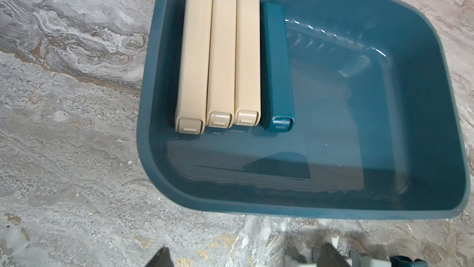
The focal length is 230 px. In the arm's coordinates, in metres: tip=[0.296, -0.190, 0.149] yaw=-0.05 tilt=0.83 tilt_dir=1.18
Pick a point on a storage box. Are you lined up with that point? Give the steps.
Storage box: at (348, 195)
Where the gripper would land if it went straight down: (199, 222)
Offset right in the image ≈ 0.172 m
Offset up in the image ≈ 0.024 m
Image right, in the arm's axes = (cos(yaw), sin(yaw)) = (cos(-0.05), sin(-0.05)) = (0.999, -0.050)
Image up, in the arm's axes = (-sin(yaw), cos(yaw)) = (0.050, 0.999)
Move = offset right * image right + offset up * image up = 0.172 * (0.999, -0.050) + 0.024 * (0.050, 0.999) = (0.173, 0.015) m
New position = tip + move = (0.296, -0.190) + (0.173, 0.015) = (0.469, -0.175) m
Length of the move = sqrt(0.173^2 + 0.015^2) = 0.174 m
Lined up (within 0.02 m)? 0.174 >= 0.02, so no
